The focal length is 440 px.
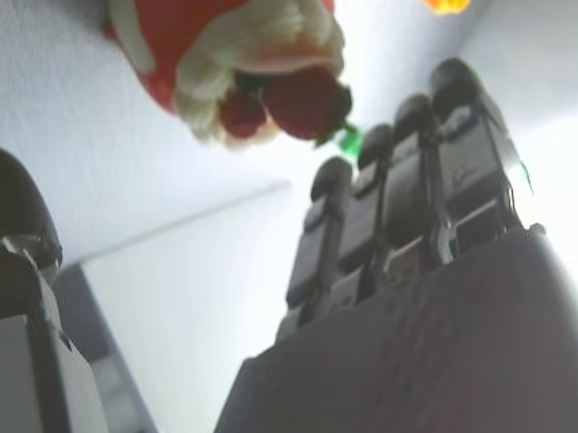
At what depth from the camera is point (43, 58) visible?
154 millimetres

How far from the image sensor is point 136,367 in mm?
229

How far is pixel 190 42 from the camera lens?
0.127 m

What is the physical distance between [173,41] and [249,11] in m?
0.023

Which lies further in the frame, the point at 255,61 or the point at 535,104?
the point at 535,104

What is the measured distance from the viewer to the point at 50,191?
0.669 feet

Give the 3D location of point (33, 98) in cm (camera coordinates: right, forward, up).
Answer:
(-8.9, 16.3, 4.1)

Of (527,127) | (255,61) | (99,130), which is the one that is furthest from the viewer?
(527,127)

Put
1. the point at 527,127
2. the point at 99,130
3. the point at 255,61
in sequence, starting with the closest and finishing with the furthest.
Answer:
the point at 255,61, the point at 99,130, the point at 527,127

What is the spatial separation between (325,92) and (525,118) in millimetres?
186

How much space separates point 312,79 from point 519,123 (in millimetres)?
191

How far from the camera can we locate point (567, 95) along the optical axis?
235 mm

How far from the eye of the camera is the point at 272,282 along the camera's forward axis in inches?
10.71

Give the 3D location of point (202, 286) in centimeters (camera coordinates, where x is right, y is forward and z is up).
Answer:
(-5.0, 26.3, -4.1)

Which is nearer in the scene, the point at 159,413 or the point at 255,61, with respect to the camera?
the point at 255,61

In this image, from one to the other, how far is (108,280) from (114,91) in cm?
11.7

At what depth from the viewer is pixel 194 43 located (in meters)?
0.126

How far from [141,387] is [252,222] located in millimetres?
118

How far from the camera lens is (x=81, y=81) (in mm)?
168

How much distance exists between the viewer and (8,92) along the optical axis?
157 mm

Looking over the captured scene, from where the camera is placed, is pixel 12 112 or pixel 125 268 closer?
pixel 12 112

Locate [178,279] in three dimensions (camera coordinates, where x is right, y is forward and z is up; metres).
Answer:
(-0.064, 0.262, -0.036)

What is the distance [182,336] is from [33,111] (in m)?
0.131
